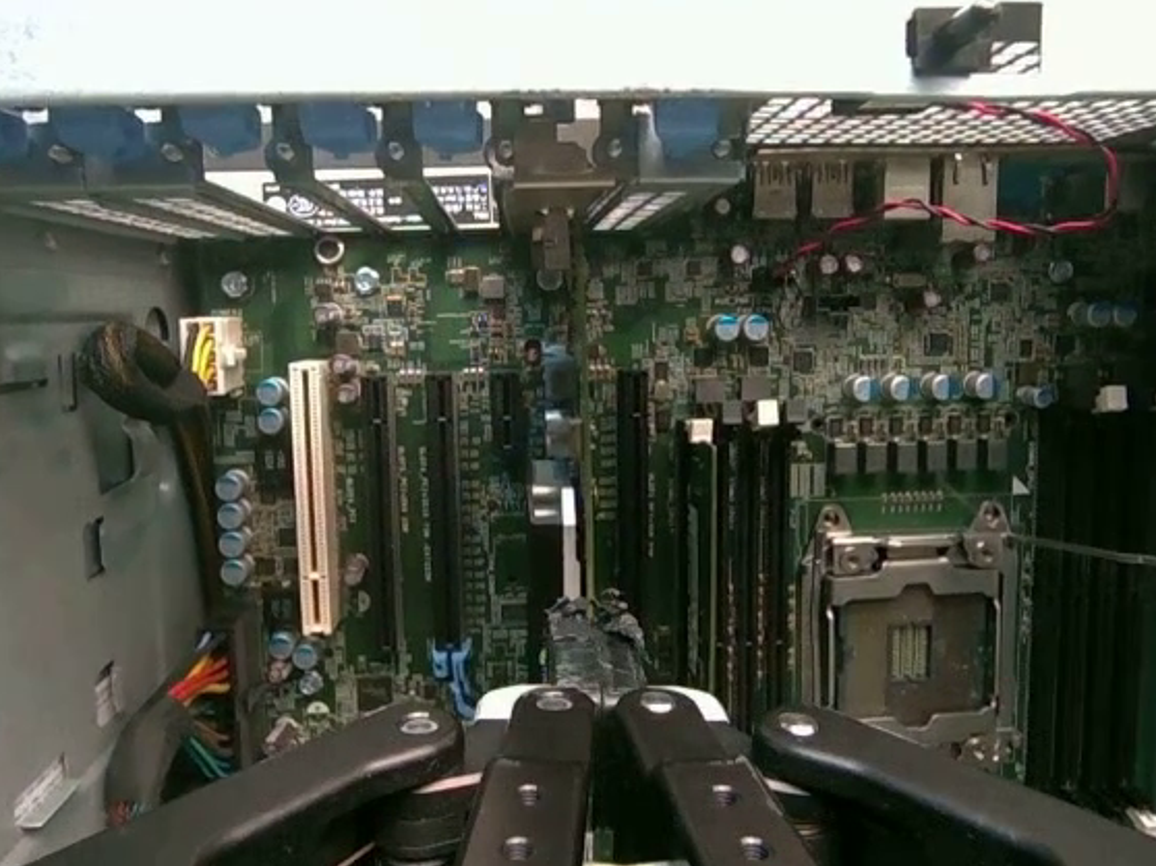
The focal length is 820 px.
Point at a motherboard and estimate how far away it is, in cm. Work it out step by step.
Location: (707, 431)
Opposite edges: (217, 430), (1036, 475)
Size in the image = √((1036 - 217)² + (475 - 430)²) = 820 px
Actual size ≈ 27.4 cm
Distance = focal length · actual size / size in the image = 820 · 27.4 / 820 = 27.4 cm
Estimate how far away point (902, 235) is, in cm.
26.6
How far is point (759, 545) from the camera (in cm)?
27.1
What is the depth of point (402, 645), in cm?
27.1
